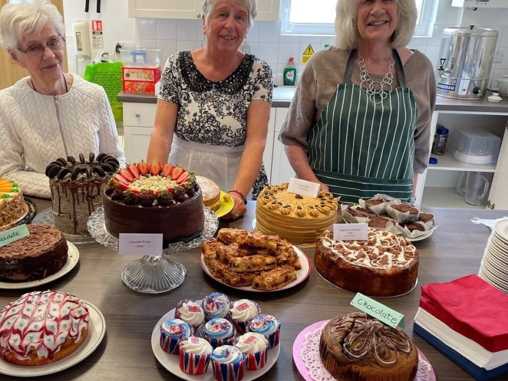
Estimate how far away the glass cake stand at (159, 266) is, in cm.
131.8
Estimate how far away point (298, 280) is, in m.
1.337
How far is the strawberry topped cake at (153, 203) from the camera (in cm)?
120.8
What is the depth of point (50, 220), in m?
1.616
